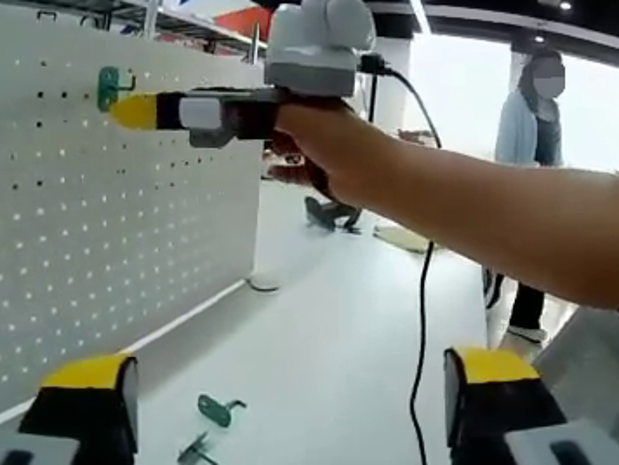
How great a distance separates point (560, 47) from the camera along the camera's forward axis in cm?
423.9

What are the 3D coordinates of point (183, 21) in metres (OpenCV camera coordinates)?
(-1.080, -1.794, 2.653)

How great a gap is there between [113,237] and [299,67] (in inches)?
10.53

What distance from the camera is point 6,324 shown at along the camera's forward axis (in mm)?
242

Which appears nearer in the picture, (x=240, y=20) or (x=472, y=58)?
(x=240, y=20)

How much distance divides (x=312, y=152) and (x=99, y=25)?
10.276ft

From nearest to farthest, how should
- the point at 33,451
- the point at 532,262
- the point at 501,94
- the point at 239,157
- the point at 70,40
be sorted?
the point at 33,451 → the point at 532,262 → the point at 70,40 → the point at 239,157 → the point at 501,94

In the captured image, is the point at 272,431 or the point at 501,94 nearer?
the point at 272,431

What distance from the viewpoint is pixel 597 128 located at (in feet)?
14.30

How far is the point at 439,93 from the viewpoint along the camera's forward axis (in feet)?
17.15

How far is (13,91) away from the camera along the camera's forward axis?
0.672 feet

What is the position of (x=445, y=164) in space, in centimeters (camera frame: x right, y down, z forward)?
(9.0, -4.2, 22.7)

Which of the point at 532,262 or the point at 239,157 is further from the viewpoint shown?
the point at 239,157

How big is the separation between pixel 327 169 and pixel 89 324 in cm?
30.5

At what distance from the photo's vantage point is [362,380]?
1.415ft

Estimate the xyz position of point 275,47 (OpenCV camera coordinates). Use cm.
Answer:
(-2.2, -12.6, 23.0)

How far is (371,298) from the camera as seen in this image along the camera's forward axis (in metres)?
0.65

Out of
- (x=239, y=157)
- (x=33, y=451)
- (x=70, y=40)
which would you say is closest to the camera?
(x=33, y=451)

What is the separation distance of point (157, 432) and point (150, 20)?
2.68 meters

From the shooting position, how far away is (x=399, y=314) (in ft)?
1.96

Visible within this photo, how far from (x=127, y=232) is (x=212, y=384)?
198 mm

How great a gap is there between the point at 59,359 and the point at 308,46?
38.3 cm

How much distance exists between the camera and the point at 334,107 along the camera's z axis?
245mm
